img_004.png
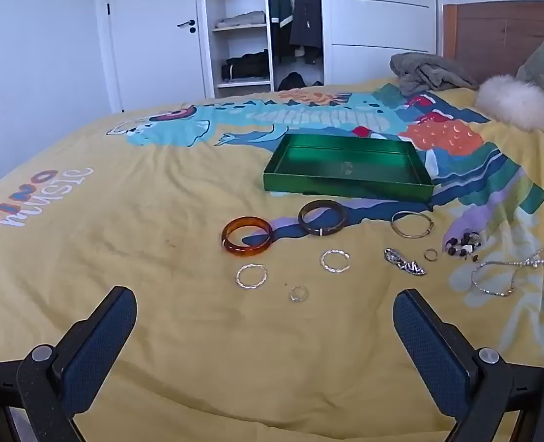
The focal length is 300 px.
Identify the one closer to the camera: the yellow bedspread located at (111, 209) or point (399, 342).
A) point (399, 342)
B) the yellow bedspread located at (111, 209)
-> A) point (399, 342)
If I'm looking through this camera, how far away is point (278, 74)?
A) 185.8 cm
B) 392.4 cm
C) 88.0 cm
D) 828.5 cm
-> A) 185.8 cm
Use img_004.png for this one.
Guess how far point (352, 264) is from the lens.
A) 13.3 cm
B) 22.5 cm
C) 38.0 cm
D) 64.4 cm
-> C) 38.0 cm
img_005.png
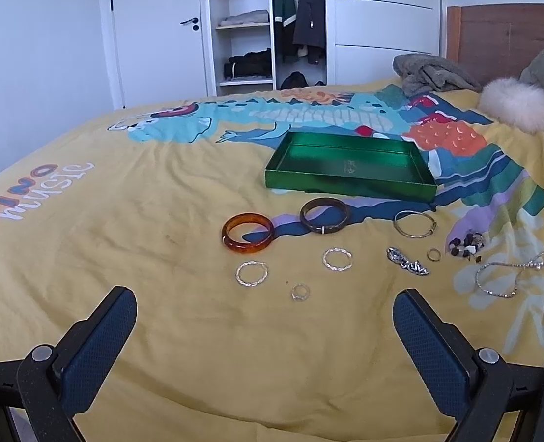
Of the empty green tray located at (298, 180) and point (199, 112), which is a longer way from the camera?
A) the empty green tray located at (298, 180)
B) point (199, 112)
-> B) point (199, 112)
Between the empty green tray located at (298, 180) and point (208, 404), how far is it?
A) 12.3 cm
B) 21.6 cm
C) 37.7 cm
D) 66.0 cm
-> C) 37.7 cm
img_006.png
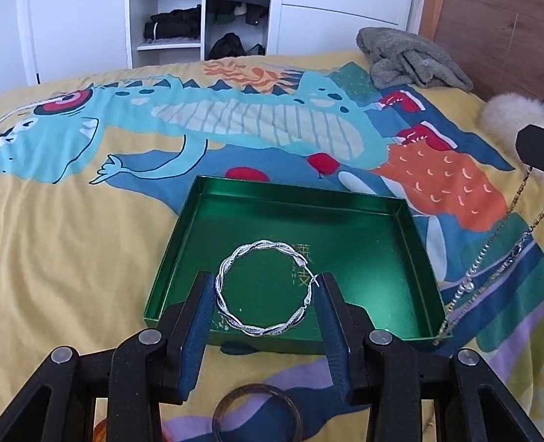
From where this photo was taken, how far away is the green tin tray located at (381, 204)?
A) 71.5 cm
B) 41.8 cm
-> B) 41.8 cm
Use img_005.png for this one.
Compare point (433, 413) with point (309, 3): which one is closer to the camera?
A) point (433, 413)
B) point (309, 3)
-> A) point (433, 413)
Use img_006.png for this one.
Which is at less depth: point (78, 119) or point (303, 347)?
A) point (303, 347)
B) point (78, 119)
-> A) point (303, 347)
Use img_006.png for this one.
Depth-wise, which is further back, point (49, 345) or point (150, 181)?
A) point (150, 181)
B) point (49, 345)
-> A) point (150, 181)
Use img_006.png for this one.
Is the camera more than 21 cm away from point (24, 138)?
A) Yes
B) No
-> A) Yes
